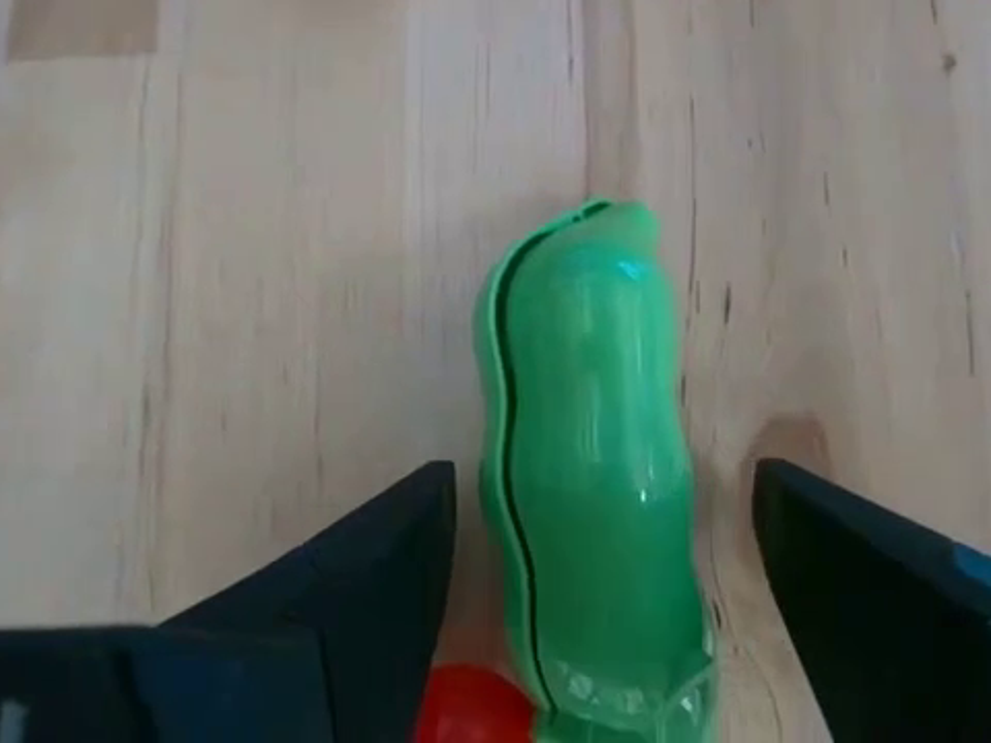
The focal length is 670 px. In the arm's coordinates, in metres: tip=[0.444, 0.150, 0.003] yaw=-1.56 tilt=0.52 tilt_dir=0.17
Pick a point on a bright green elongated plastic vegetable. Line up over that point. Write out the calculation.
Bright green elongated plastic vegetable: pixel (585, 457)
Spot straight below the gripper: (615, 488)
Error right in the picture: about -0.004 m
Error up in the picture: about 0.005 m
Picture right, in the arm's axes = (cos(yaw), sin(yaw)) = (cos(-1.56), sin(-1.56)) = (0.011, -1.000)
Picture up, in the arm's axes = (-sin(yaw), cos(yaw)) = (1.000, 0.011)
Move = error right * picture right + error up * picture up = -0.004 * (0.011, -1.000) + 0.005 * (1.000, 0.011) = (0.005, 0.004) m
Goal = tip + move = (0.444, 0.150) + (0.005, 0.004) = (0.449, 0.154) m
Length of the move = sqrt(0.005^2 + 0.004^2) = 0.006 m
Already lined up (within 0.02 m)? 0.006 < 0.02, so yes
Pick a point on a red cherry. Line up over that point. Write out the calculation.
Red cherry: pixel (475, 704)
Spot straight below the gripper: (615, 488)
Error right in the picture: about -0.022 m
Error up in the picture: about -0.034 m
Picture right, in the arm's axes = (cos(yaw), sin(yaw)) = (cos(-1.56), sin(-1.56)) = (0.011, -1.000)
Picture up, in the arm's axes = (-sin(yaw), cos(yaw)) = (1.000, 0.011)
Move = error right * picture right + error up * picture up = -0.022 * (0.011, -1.000) + (-0.034) * (1.000, 0.011) = (-0.034, 0.022) m
Goal = tip + move = (0.444, 0.150) + (-0.034, 0.022) = (0.410, 0.172) m
Length of the move = sqrt((-0.034)^2 + 0.022^2) = 0.040 m
Already lined up (within 0.02 m)? 0.040 >= 0.02, so no
